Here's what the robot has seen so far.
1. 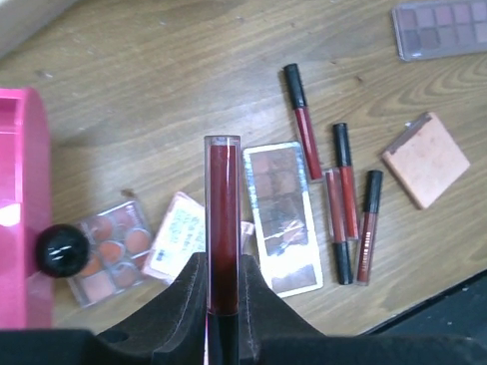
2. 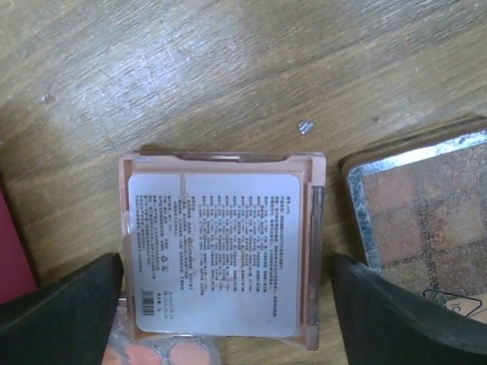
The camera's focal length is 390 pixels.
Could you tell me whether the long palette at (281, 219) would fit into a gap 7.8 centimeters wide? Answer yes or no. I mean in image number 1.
Yes
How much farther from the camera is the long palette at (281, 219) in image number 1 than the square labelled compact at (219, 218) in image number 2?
20.4 centimeters
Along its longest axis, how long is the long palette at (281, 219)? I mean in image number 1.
Around 12.9 centimeters
